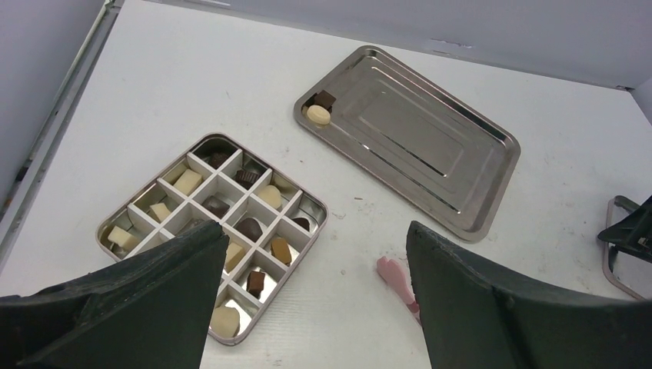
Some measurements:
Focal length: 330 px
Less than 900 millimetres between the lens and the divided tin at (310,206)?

yes

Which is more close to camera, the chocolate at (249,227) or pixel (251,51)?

the chocolate at (249,227)

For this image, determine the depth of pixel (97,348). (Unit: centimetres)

6.6 centimetres

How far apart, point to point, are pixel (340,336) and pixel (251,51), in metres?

0.471 metres

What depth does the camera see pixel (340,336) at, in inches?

14.9 inches

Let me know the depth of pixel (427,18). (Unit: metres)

0.661 metres

